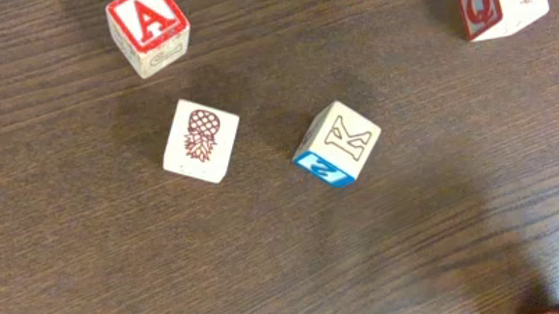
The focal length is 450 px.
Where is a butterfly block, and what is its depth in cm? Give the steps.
Location: (334, 152)
Edges: (318, 177), (356, 113)
Span in the image = sqrt((356 - 318)^2 + (177 - 113)^2) = 74 px
Real span: about 3.9 cm
Distance from the camera = focal length * real span / span in the image = 450 * 3.9 / 74 = 23.7 cm
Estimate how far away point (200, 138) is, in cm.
21.8
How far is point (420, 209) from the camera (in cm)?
26.7
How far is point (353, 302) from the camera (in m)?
0.254
